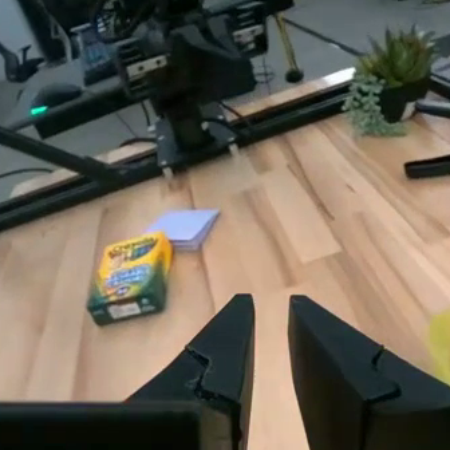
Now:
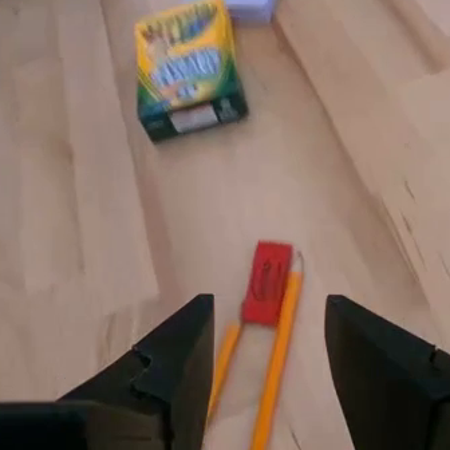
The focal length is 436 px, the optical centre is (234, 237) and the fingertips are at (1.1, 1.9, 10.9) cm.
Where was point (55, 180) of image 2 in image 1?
[25, 348]
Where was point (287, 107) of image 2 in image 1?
[190, 306]
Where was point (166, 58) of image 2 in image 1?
[118, 269]
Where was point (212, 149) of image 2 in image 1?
[133, 332]
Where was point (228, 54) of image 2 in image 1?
[157, 269]
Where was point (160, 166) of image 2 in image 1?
[97, 343]
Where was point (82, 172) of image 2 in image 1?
[44, 344]
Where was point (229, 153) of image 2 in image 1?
[145, 335]
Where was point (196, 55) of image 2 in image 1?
[136, 268]
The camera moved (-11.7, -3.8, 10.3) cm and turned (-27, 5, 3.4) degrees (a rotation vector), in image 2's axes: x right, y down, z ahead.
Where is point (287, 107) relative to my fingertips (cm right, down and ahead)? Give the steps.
In image 1: (190, 306)
Lens distortion: small
Without the rotation = (190, 306) rotated by (27, -5, -3.4) degrees = (146, 99)
Parallax in x = 146 − 287 = -141 px
Pixels from centre = 146 − 234 = -88 px
Depth = (focal length × move right − pixels from centre × move ahead) ÷ parallax = (436 × (-11.7) − (-88) × 10.3) ÷ (-141) = (-5101.2 − (-906.4)) ÷ (-141) = -4194.8 ÷ (-141) = 29.8 cm
Right of the camera = (x − centre x) × depth ÷ focal length = (287 − 234) × 29.8 ÷ 436 = 3.6 cm
Down from the camera = (y − centre y) × depth ÷ focal length = (107 − 237) × 29.8 ÷ 436 = -8.9 cm
From the fingertips = (right, down, depth) − fingertips = (3.6, -8.9, 29.8) − (1.1, 1.9, 10.9) = (2.5, -10.8, 18.9) cm
Is that point where the fingertips would close? no
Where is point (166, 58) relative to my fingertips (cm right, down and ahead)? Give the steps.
In image 1: (118, 269)
Lens distortion: small
Without the rotation = (118, 269) rotated by (27, -5, -3.4) degrees = (60, 61)
Parallax in x = 60 − 166 = -106 px
Pixels from centre = 60 − 234 = -174 px
Depth = (focal length × move right − pixels from centre × move ahead) ÷ parallax = (436 × (-11.7) − (-174) × 10.3) ÷ (-106) = (-5101.2 − (-1792.2)) ÷ (-106) = -3309 ÷ (-106) = 31.2 cm
Right of the camera = (x − centre x) × depth ÷ focal length = (166 − 234) × 31.2 ÷ 436 = -4.9 cm
Down from the camera = (y − centre y) × depth ÷ focal length = (58 − 237) × 31.2 ÷ 436 = -12.8 cm
From the fingertips = (right, down, depth) − fingertips = (-4.9, -12.8, 31.2) − (1.1, 1.9, 10.9) = (-6.0, -14.7, 20.3) cm
Is that point where the fingertips would close? no
